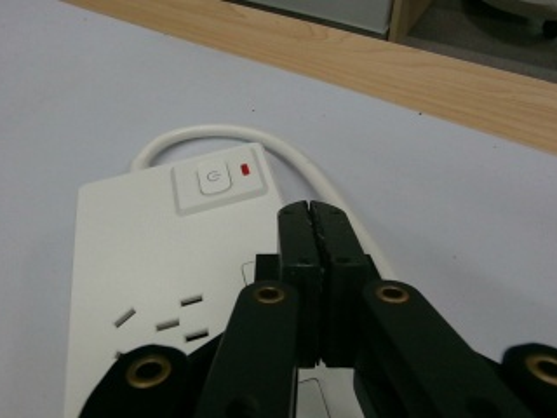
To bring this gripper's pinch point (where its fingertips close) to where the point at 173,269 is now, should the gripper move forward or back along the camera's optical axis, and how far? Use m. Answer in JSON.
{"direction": "forward", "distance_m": 0.024}

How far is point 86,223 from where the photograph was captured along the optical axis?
0.152 m

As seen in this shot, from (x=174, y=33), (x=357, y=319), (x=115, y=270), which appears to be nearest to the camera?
(x=357, y=319)

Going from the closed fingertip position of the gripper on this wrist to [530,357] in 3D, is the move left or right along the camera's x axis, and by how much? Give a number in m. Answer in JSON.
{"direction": "right", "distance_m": 0.031}

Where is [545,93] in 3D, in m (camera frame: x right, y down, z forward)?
(0.177, -0.077, 0.250)

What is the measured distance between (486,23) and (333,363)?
1.655m

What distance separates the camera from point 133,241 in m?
0.145

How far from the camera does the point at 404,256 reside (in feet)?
0.528

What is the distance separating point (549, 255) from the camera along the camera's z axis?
0.157 m

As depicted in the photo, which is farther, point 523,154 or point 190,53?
point 190,53

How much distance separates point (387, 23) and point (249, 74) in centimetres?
117.9

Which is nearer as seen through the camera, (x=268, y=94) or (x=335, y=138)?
(x=335, y=138)

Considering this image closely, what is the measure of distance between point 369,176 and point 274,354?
14.5 centimetres

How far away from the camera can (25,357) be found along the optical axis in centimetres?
14.6

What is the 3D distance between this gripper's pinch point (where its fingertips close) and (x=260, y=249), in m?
0.031

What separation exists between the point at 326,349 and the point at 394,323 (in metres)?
0.022

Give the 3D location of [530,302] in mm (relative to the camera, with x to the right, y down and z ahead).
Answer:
(97, 36, 146)

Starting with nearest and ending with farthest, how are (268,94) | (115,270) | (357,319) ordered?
1. (357,319)
2. (115,270)
3. (268,94)

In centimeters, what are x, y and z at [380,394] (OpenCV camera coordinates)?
(1.8, 3.3, 6.8)

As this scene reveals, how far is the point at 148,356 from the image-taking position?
0.061 meters

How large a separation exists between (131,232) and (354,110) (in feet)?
0.461

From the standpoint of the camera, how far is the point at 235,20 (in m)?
0.337

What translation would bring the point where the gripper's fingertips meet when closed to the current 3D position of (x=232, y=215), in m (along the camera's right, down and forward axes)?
(-0.026, -0.006, 0.037)

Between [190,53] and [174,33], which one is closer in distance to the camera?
[190,53]

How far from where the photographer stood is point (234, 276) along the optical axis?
0.133 meters

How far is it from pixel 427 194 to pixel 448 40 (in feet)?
4.562

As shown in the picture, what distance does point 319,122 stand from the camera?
215 mm
